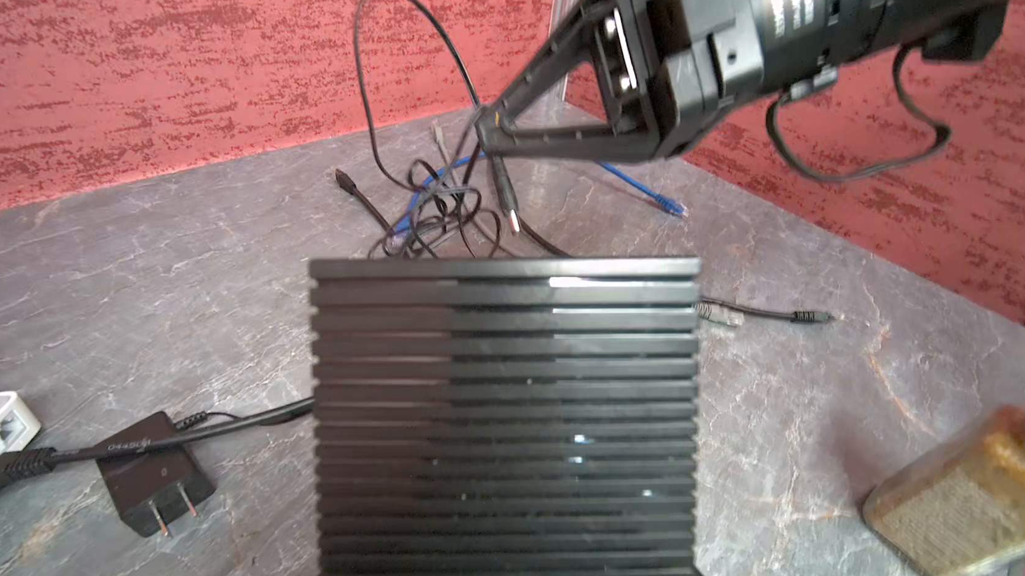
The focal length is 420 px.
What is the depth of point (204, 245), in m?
0.38
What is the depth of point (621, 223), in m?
0.47
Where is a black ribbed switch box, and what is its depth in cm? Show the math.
Location: (505, 408)
Endpoints: (317, 481), (696, 481)
Size in pixels = 696 − 317 = 379 px
Physical size ≈ 6.5 cm
Depth = focal length × physical size / size in pixels = 420 × 6.5 / 379 = 7.2 cm
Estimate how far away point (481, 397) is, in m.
0.07
